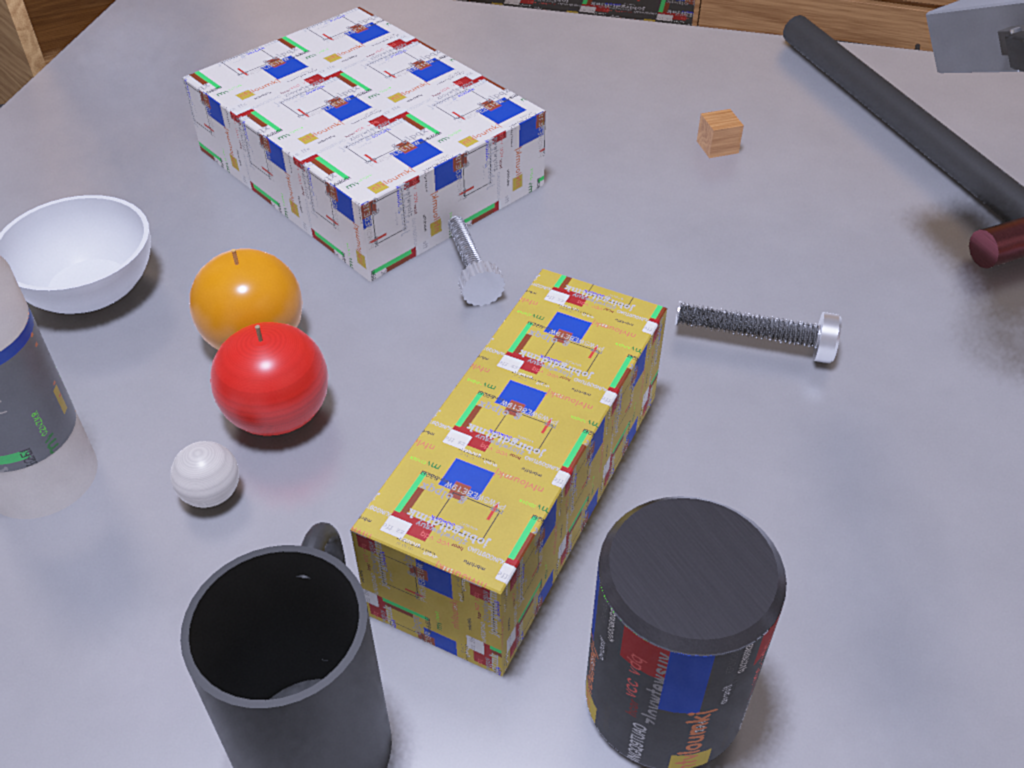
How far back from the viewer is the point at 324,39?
2.598 feet

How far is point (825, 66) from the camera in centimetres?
86.4

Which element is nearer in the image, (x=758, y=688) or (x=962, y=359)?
(x=758, y=688)

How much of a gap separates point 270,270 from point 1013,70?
0.419 m

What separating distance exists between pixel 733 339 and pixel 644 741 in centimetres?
29.1

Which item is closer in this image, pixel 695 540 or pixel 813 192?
pixel 695 540

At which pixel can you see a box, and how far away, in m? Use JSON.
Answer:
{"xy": [510, 470], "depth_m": 0.484}

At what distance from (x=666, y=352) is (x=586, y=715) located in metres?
0.249

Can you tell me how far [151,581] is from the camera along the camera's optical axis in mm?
528

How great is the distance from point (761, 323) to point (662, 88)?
31.3cm

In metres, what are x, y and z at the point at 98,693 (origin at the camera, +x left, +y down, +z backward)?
(0.195, 0.146, -0.485)

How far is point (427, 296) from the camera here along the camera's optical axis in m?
0.681

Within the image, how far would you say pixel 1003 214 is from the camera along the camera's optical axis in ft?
2.383

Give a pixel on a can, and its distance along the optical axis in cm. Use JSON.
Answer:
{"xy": [680, 629], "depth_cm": 38.5}

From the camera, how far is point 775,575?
0.401 meters

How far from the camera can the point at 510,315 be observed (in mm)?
559

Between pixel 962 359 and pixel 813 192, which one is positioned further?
pixel 813 192

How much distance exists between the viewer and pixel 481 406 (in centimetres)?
51.2

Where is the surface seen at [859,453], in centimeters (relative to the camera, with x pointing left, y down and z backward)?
(-19.8, 4.0, -58.7)
